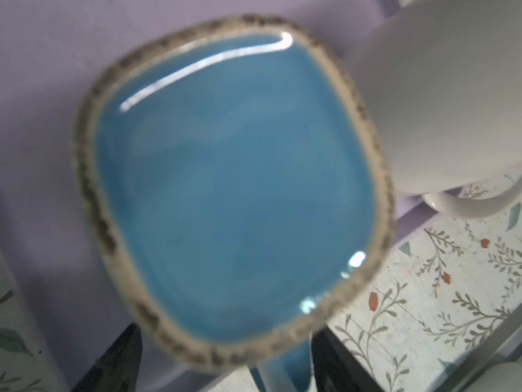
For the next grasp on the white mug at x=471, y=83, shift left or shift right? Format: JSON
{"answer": "right"}
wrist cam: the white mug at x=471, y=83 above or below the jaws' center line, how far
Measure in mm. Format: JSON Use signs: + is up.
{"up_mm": 81}
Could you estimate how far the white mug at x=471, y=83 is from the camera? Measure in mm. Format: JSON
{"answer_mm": 78}
